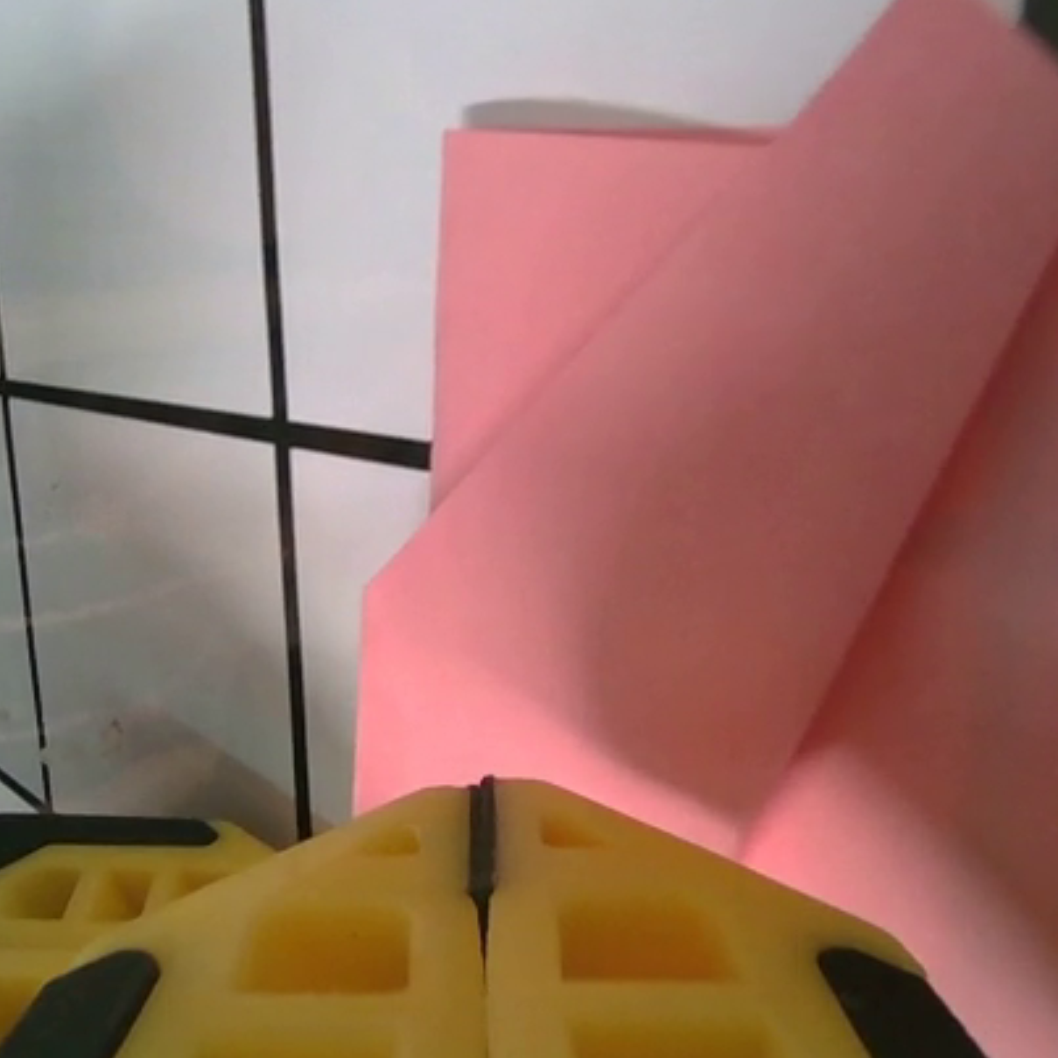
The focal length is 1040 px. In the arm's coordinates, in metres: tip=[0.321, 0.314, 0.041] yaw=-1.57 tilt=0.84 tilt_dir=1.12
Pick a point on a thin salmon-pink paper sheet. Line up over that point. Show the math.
Thin salmon-pink paper sheet: pixel (762, 473)
Going straight down, the gripper lands at: (658, 752)
Error right in the picture ≈ 0.011 m
Error up in the picture ≈ 0.032 m
Picture right, in the arm's axes = (cos(yaw), sin(yaw)) = (cos(-1.57), sin(-1.57)) = (0.001, -1.000)
Picture up, in the arm's axes = (-sin(yaw), cos(yaw)) = (1.000, 0.001)
Move = error right · picture right + error up · picture up = 0.011 · (0.001, -1.000) + 0.032 · (1.000, 0.001) = (0.032, -0.011) m
Goal = tip + move = (0.321, 0.314) + (0.032, -0.011) = (0.353, 0.303) m
Length of the move = √(0.032² + (-0.011)²) = 0.034 m
Lined up before the move (within 0.02 m)? 0.034 ≥ 0.02, so no
